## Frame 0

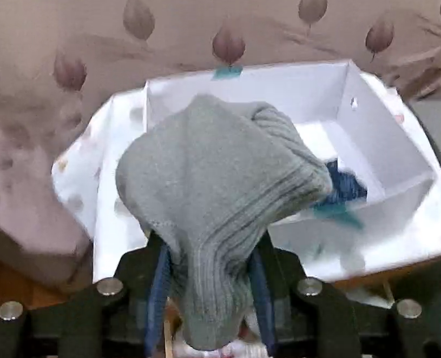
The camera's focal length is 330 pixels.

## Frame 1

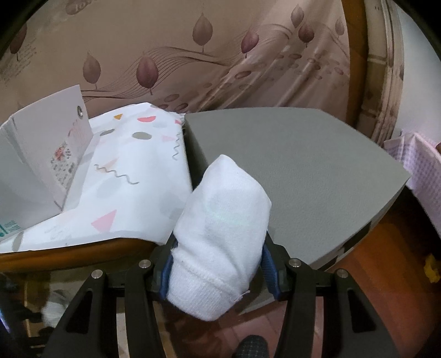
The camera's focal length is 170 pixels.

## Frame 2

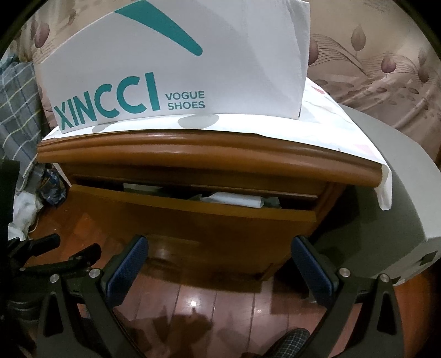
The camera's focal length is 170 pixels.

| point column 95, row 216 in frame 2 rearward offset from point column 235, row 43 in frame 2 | 7.0 inches |
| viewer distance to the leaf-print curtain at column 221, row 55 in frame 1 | 13.6 inches |
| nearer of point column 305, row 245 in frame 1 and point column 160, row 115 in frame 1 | point column 305, row 245 in frame 1 |
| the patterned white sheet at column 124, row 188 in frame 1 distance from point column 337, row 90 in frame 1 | 28.8 inches |
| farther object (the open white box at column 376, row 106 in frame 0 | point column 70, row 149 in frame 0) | point column 70, row 149 in frame 0 |
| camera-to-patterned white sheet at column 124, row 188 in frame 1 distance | 5.5 inches |
